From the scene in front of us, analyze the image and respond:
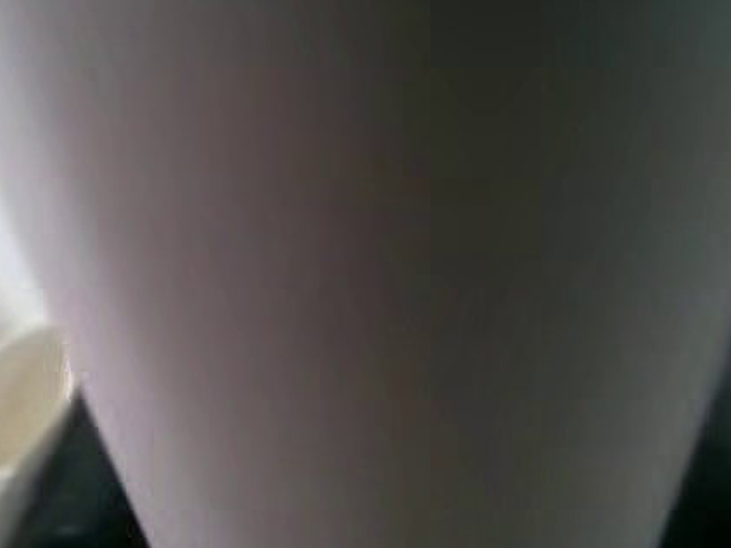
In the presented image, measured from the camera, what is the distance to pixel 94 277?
5.2cm

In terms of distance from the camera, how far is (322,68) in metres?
0.041

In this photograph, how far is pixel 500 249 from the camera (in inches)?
1.88

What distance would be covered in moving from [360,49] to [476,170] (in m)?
0.011

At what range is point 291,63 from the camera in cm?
4.0

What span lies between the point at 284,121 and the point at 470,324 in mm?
20

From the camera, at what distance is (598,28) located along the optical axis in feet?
0.135

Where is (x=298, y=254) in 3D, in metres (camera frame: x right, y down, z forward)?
(-0.005, -0.001, 0.047)

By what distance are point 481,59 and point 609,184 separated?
1.3cm

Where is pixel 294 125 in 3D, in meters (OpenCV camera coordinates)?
(-0.004, -0.009, 0.042)

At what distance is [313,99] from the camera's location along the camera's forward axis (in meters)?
0.041

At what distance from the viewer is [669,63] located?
0.044 meters

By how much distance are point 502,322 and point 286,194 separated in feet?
0.060

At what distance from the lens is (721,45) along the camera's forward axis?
45 mm

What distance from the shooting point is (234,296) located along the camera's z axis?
49 mm

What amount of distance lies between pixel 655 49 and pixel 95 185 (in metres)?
0.037

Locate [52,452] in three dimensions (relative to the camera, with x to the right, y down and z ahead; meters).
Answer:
(-0.029, 0.017, 0.064)
